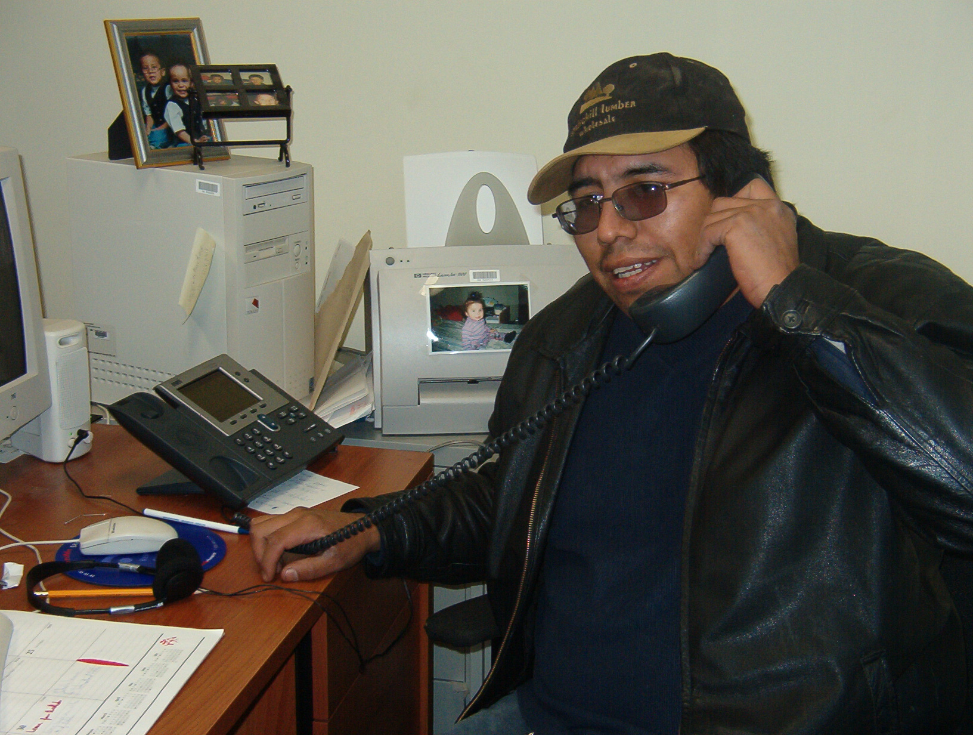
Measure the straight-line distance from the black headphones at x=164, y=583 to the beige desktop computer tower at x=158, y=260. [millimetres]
Roughly 646 millimetres in a straight line.
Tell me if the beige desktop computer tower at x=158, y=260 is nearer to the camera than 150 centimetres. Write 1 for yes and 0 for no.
0
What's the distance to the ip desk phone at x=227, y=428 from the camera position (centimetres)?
Roughly 164.7 centimetres.
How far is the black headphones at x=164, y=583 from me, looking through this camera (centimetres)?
The depth is 138.6 centimetres.
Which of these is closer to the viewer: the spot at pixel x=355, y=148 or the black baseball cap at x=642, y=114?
The black baseball cap at x=642, y=114 is nearer the lens.
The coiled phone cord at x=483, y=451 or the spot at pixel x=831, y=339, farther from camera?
That's the coiled phone cord at x=483, y=451.
